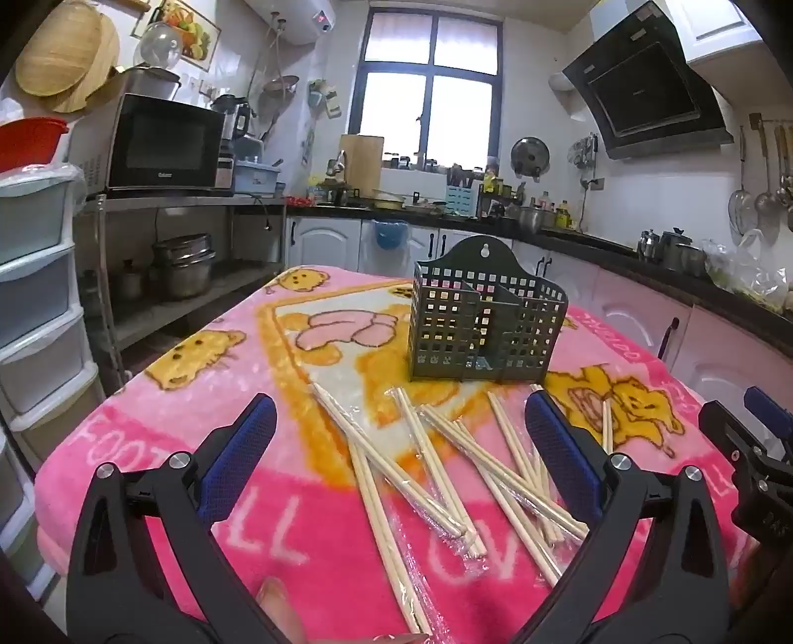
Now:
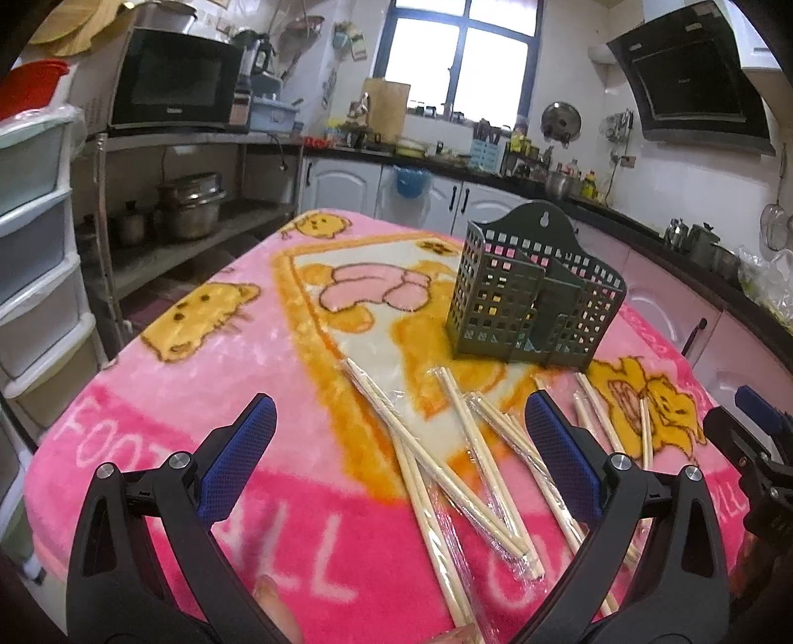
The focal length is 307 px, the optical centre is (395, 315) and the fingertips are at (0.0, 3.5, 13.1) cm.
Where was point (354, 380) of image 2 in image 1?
[320, 400]
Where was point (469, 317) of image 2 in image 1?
[419, 343]
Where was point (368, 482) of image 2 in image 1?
[325, 474]
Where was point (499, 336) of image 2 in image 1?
[449, 358]
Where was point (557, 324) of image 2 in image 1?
[504, 341]
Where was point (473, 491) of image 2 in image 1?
[418, 482]
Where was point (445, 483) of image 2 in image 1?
[393, 476]
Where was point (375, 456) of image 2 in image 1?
[333, 455]
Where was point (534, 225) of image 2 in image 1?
[476, 257]
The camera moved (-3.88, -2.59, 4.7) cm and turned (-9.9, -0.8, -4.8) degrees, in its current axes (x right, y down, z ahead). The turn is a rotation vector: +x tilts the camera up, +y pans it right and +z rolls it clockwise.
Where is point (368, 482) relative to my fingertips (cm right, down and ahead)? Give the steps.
In image 1: (325, 474)
Lens distortion: large, but it mostly cancels out here
With the camera's turn undone = (325, 474) rotated by (9.9, 0.8, 4.8) degrees = (324, 406)
Parallax in y = 406 - 482 = -76 px
Pixels from centre = 406 - 315 = 91 px
Depth = (focal length * move down - pixels from centre * move ahead) / parallax = (307 * (-2.59) - 91 * 4.7) / (-76) = (-795.13 - 427.7) / (-76) = -1222.83 / (-76) = 16.1 cm
Right of the camera: about -1.6 cm
Down from the camera: about 9.9 cm
Offset = (right, down, depth) - fingertips = (-1.6, 9.9, 16.1) - (0.0, 3.5, 13.1) = (-1.6, 6.4, 3.0) cm
If I closed now, would that point be between the fingertips? no
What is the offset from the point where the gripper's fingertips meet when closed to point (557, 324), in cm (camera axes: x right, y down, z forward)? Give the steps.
In image 1: (504, 341)
Lens distortion: too large to triangulate
Depth: about 28.0 cm
Right of the camera: about 16.5 cm
Down from the camera: about 0.9 cm
Offset = (right, down, depth) - fingertips = (16.5, 0.9, 28.0) - (0.0, 3.5, 13.1) = (16.5, -2.6, 14.9) cm
If I closed now, would that point be between the fingertips? no
